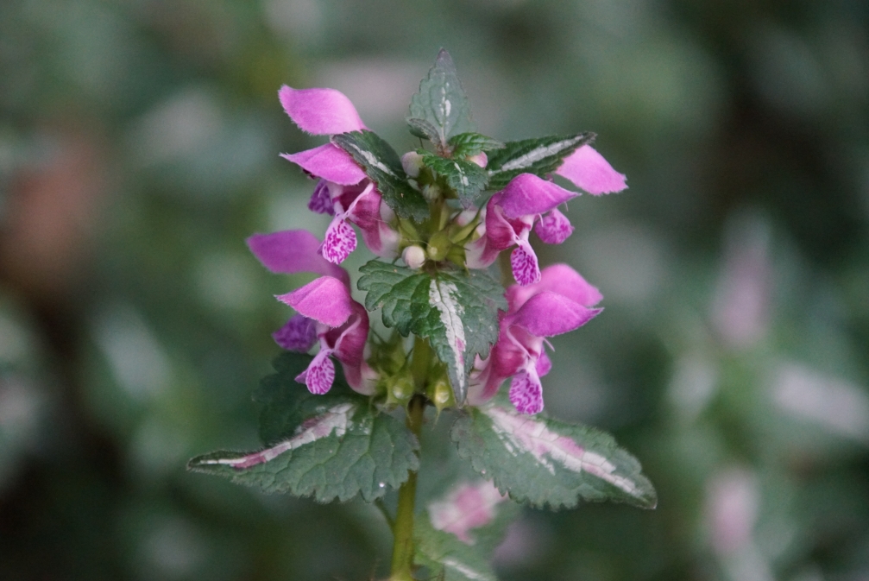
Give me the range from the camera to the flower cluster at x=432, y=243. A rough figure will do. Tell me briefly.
Seen from the camera, the flower cluster at x=432, y=243 lies at a depth of 0.17 m.

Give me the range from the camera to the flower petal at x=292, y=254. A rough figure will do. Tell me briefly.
Seen from the camera, the flower petal at x=292, y=254 lies at a depth of 0.18 m.

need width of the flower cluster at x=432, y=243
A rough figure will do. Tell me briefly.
A gripper closing on the flower cluster at x=432, y=243 needs an opening of about 0.05 m.

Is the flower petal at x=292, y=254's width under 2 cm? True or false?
True

